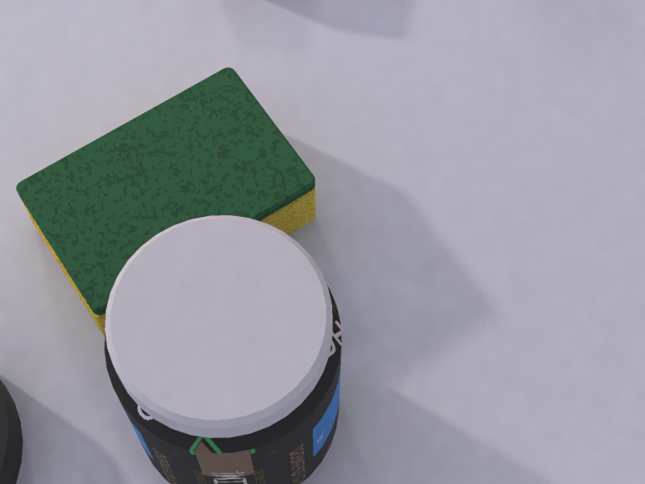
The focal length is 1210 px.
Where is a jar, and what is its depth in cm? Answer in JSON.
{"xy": [226, 353], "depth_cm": 38.1}
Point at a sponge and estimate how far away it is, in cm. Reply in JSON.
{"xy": [166, 182], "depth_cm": 48.4}
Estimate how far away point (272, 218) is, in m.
0.487
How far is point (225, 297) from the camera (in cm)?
38.9
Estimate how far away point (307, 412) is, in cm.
39.3
